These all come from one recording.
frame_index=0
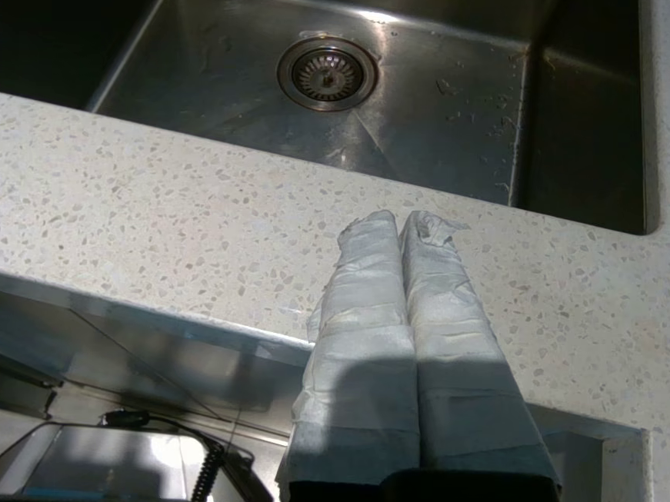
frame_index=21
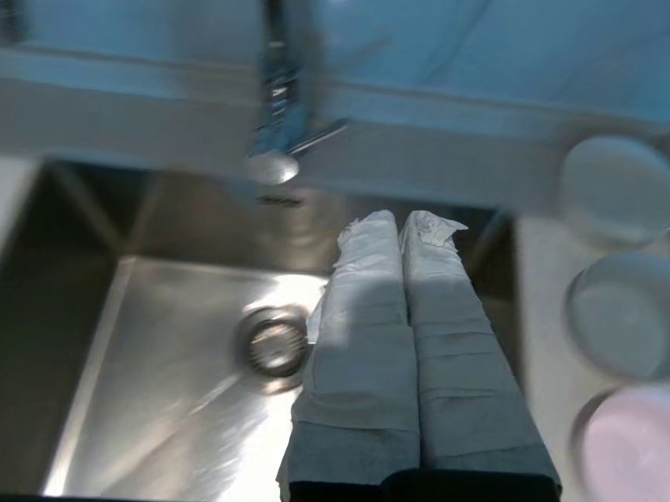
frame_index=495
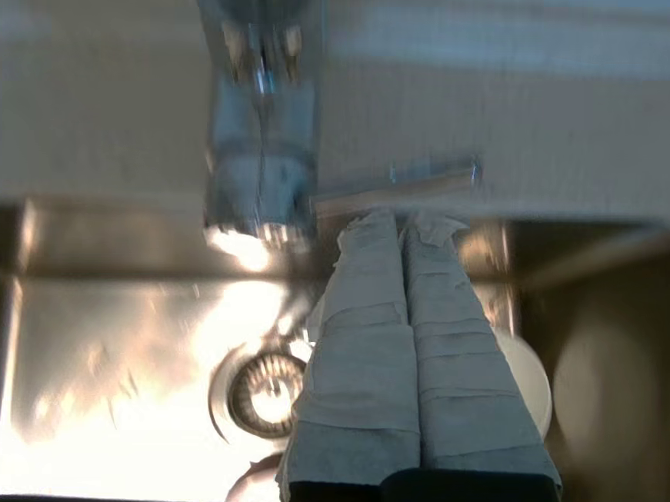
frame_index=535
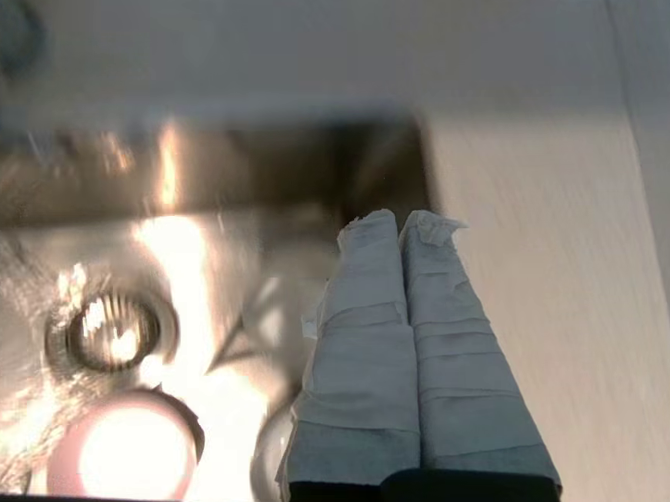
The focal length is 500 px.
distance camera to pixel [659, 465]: 33.8 cm
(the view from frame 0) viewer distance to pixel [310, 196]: 23.0 cm
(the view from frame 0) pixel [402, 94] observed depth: 61.2 cm
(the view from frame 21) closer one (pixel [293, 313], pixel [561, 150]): Pixel [561, 150]
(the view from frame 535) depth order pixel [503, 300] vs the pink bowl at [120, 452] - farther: The pink bowl at [120, 452]
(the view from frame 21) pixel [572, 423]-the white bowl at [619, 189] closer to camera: Pixel [572, 423]
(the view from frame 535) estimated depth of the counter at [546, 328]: 34.4 cm
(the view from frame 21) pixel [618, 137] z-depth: 55.0 cm
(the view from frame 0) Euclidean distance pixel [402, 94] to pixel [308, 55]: 13.2 cm
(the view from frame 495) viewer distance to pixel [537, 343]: 47.0 cm
